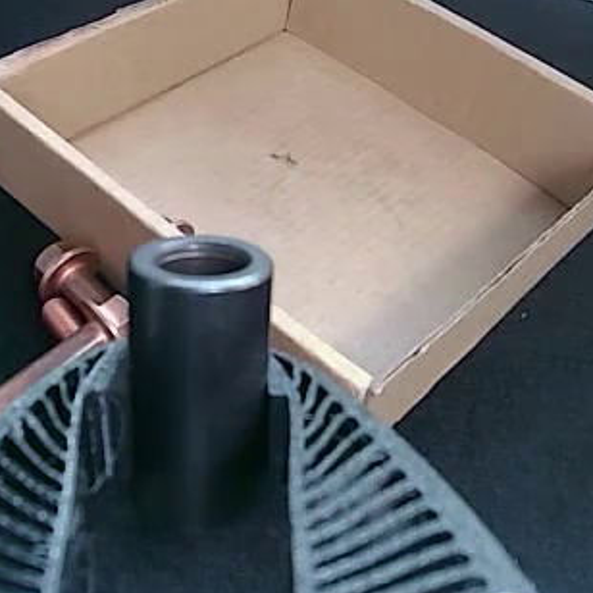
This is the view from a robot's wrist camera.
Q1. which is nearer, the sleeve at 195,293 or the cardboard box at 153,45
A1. sleeve

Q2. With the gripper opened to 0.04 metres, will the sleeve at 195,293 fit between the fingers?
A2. yes

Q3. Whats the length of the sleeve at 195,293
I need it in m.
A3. 0.040

